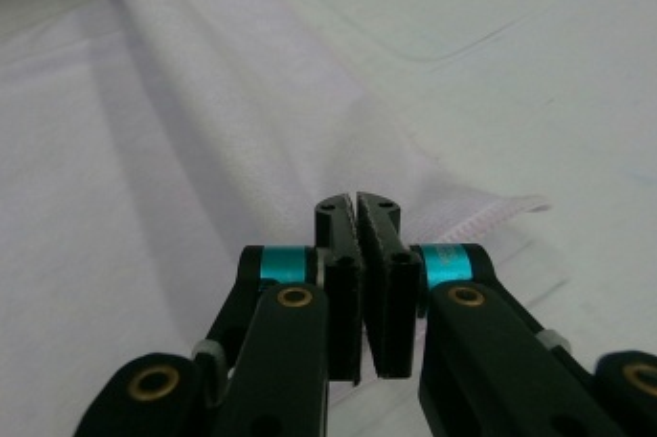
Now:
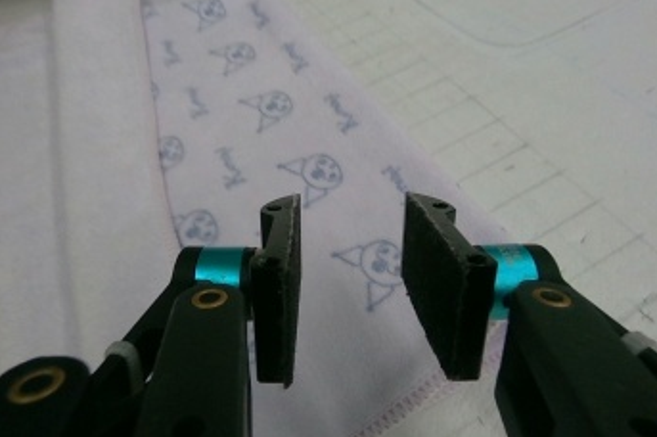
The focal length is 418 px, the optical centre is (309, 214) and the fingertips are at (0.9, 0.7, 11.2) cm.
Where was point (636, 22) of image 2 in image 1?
[542, 34]
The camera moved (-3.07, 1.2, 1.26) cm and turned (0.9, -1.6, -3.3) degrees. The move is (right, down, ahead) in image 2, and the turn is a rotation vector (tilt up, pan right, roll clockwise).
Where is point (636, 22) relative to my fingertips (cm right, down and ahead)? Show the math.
Match in image 1: (542, 34)
Lens distortion: small
Without the rotation = (542, 34) rotated by (-0.9, 1.6, 3.3) degrees = (566, 53)
Disparity in x = 566 - 636 = -70 px
Pixels from centre = 566 - 309 = 257 px
Depth = (focal length × move right - pixels from centre × move ahead) / disparity = (418 × (-3.07) - 257 × 1.26) / (-70) = (-1283.26 - 323.82) / (-70) = -1607.08 / (-70) = 23.0 cm
Right of the camera ≈ 18.2 cm
Down from the camera ≈ -10.6 cm
Offset = (right, down, depth) - fingertips = (18.2, -10.6, 23.0) - (0.9, 0.7, 11.2) = (17.3, -11.3, 11.8) cm
Is that point where the fingertips would close? no
